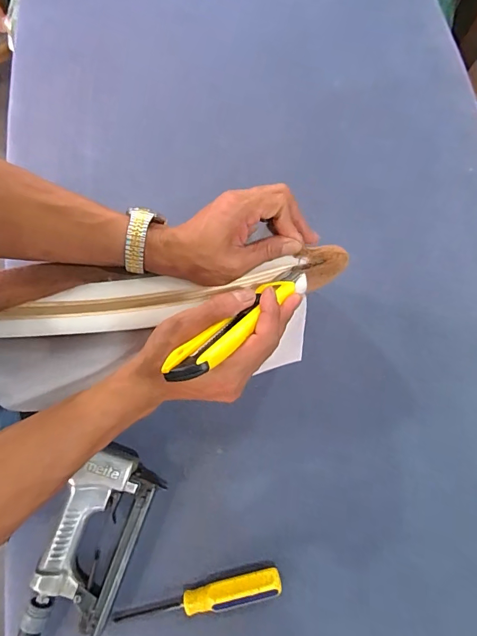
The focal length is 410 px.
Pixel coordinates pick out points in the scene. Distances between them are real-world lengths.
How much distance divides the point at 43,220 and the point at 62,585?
0.415m

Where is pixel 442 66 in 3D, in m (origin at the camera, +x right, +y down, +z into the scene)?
(0.336, -0.413, 0.672)

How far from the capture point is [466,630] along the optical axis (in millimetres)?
487

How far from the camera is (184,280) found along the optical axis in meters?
0.377

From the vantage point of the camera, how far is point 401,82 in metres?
0.671

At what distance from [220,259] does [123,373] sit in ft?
0.402

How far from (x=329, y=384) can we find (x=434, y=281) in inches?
8.56

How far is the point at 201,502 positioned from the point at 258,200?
38.6 centimetres

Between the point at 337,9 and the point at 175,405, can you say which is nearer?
the point at 175,405

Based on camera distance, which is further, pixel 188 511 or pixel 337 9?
pixel 337 9

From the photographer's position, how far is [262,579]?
1.558ft

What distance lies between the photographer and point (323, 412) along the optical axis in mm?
549

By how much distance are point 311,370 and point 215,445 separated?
163mm

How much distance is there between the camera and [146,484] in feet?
1.637

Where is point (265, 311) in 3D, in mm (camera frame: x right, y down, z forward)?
(21, -5, 320)

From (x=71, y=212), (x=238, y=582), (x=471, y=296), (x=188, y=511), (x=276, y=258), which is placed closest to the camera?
(x=71, y=212)

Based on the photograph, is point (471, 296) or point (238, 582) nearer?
point (238, 582)

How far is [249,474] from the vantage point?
0.527 m

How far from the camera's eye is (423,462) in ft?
1.754

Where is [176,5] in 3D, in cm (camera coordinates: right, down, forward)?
(-10.9, -55.1, 72.1)

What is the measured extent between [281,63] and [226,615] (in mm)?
811

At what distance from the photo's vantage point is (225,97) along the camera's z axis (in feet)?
2.267

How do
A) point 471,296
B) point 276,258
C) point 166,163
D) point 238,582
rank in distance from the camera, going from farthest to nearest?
point 166,163 → point 471,296 → point 238,582 → point 276,258
